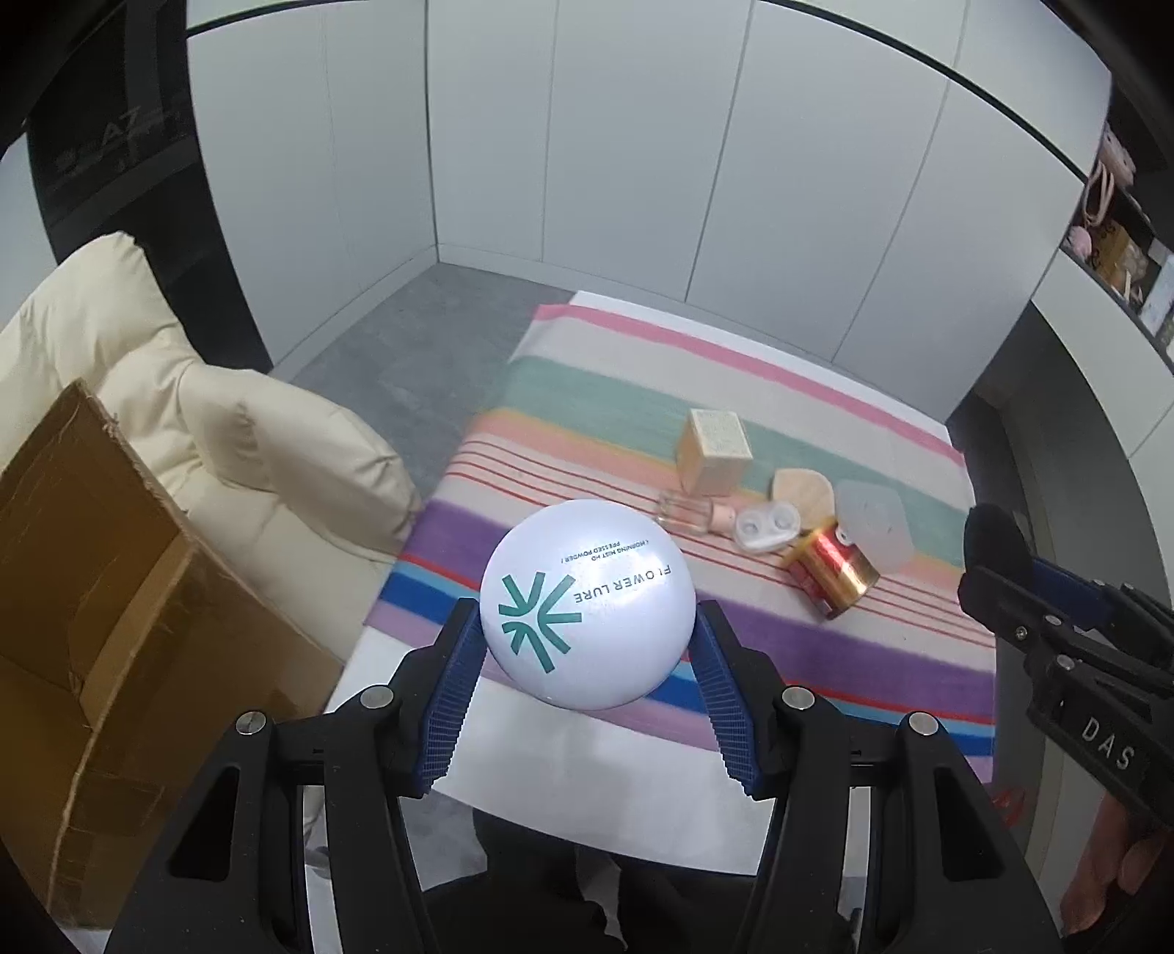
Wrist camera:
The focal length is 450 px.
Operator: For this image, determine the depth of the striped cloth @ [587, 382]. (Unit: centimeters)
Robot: approximately 43.5 centimeters
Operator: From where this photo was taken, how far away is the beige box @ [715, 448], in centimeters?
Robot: approximately 33.1 centimeters
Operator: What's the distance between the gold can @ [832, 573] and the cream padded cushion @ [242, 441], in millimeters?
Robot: approximately 505 millimeters
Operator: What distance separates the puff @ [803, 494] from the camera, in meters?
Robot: approximately 0.361 meters
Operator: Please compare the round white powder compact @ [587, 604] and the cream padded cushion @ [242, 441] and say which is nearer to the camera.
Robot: the round white powder compact
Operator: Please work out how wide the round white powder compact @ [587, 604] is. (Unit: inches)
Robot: approximately 2.2 inches
